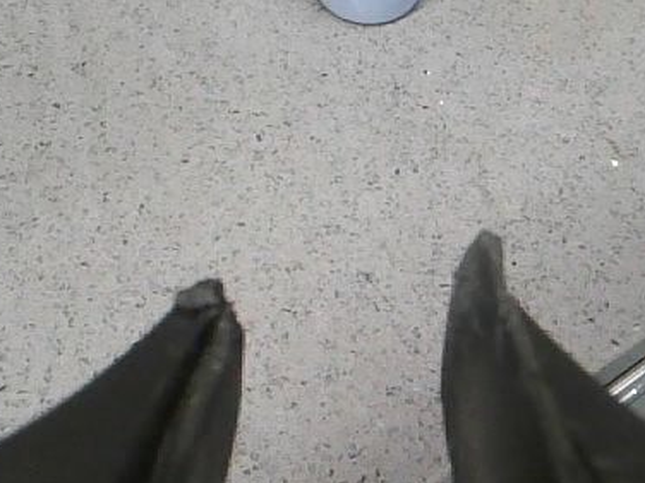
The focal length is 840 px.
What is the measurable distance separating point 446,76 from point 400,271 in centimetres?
10.7

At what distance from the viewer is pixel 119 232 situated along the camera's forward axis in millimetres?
340

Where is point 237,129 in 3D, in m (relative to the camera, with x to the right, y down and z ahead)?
(-0.037, -0.049, 0.367)

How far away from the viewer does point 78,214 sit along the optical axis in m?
0.343

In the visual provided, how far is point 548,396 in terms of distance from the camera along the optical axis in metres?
0.086

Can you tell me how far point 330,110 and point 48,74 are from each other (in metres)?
0.128

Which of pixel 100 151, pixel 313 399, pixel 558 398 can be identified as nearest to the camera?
pixel 558 398

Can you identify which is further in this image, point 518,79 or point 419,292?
point 518,79

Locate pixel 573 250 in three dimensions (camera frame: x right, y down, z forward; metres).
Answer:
(0.102, 0.004, 0.339)

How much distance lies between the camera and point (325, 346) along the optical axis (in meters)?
0.316

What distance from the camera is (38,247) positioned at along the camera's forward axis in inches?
13.23

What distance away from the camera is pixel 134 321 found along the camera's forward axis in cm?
32.1

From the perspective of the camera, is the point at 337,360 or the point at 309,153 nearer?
the point at 337,360

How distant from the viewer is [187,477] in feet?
0.301

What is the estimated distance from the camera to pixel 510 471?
0.093 meters

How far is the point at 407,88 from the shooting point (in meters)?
0.381

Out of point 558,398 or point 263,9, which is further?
point 263,9

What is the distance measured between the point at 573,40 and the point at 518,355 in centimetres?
33.9

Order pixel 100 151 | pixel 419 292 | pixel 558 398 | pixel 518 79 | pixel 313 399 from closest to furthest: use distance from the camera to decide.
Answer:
pixel 558 398 < pixel 313 399 < pixel 419 292 < pixel 100 151 < pixel 518 79

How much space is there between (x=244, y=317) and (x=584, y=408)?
0.245 metres

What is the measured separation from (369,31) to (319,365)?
6.74 inches

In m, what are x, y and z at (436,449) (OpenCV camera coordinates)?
(0.039, 0.071, 0.298)

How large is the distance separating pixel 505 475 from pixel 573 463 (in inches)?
0.69
